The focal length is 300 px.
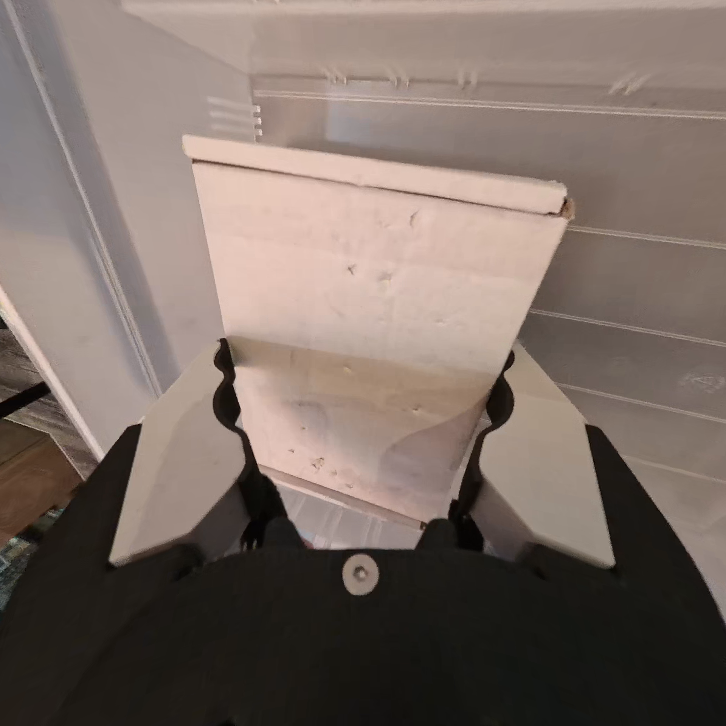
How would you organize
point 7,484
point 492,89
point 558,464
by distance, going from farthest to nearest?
point 7,484 > point 492,89 > point 558,464

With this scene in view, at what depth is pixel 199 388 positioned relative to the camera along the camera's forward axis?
9.5cm

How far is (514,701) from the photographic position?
1.48 inches

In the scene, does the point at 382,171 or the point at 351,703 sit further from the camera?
the point at 382,171

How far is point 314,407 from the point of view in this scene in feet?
0.423

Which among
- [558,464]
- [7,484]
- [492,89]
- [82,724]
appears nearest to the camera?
[82,724]

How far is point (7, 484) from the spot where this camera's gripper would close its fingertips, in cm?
324.2

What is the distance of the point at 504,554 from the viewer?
0.064 metres

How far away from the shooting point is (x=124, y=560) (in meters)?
0.055

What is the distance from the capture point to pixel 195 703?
3.8cm

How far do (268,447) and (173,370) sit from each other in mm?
137

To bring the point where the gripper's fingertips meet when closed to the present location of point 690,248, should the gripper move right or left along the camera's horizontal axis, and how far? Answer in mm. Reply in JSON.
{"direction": "right", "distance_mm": 118}

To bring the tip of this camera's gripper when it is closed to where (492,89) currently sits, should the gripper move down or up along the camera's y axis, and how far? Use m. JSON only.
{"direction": "up", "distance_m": 0.078}

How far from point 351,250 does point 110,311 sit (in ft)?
0.739

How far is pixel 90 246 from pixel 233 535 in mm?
224

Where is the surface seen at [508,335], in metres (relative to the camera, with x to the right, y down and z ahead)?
(0.044, -0.008, 0.091)

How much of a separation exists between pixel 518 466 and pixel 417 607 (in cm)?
4.0

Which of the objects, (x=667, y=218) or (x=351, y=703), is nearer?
(x=351, y=703)

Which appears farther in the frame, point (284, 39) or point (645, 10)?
point (284, 39)

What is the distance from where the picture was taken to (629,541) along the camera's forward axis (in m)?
0.057

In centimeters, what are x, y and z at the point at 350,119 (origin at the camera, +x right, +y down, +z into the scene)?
(-0.5, -9.6, 12.0)

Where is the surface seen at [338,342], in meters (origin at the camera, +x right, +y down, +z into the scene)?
(-0.009, -0.008, 0.109)

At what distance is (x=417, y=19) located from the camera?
3.87 inches

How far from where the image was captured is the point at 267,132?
131 mm

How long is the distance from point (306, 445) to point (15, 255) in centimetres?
26.6

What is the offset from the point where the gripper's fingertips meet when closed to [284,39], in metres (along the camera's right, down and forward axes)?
(-0.029, -0.103, -0.040)

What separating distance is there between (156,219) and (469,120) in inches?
6.55
